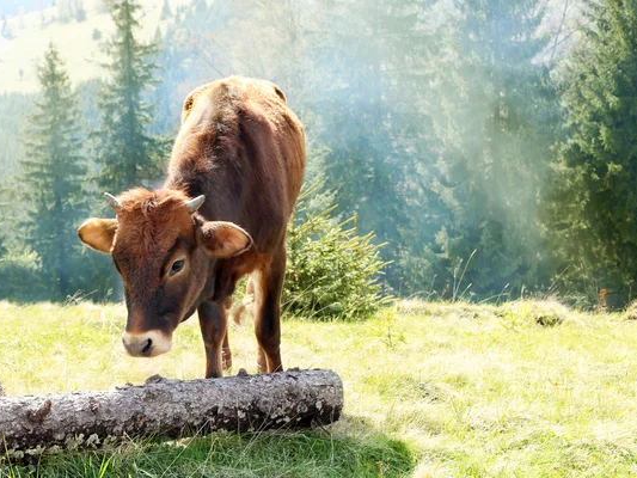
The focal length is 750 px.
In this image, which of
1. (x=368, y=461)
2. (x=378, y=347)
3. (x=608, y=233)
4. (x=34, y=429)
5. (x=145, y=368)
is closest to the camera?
(x=34, y=429)

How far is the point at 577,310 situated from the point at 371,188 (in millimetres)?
22473

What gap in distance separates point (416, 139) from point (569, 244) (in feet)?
30.4

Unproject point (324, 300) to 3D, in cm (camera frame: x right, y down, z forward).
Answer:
(8, 78, 945)

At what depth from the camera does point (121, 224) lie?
156 inches

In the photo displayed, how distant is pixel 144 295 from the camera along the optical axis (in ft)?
12.7

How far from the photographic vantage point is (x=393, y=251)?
32.5 meters

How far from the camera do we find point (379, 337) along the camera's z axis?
271 inches

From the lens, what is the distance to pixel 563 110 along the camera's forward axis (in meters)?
31.8

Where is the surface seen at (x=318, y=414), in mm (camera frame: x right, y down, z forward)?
(0, 961, 4117)

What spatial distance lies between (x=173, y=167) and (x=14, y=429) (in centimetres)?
195

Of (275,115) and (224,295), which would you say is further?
(275,115)

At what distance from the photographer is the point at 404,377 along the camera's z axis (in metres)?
5.46

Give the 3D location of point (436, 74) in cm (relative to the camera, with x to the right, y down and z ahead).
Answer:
(542, -752, 3427)

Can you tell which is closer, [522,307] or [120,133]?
[522,307]

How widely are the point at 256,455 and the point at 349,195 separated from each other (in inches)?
1151

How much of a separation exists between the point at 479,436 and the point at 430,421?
0.33 metres

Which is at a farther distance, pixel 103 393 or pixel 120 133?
pixel 120 133

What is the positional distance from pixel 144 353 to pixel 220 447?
2.00 feet

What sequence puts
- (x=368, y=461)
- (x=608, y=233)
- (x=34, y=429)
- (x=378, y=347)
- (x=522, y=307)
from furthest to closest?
(x=608, y=233) > (x=522, y=307) > (x=378, y=347) > (x=368, y=461) > (x=34, y=429)

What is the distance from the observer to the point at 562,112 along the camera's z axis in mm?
31738

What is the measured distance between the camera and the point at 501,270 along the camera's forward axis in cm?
3037

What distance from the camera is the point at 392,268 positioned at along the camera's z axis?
31.8 metres
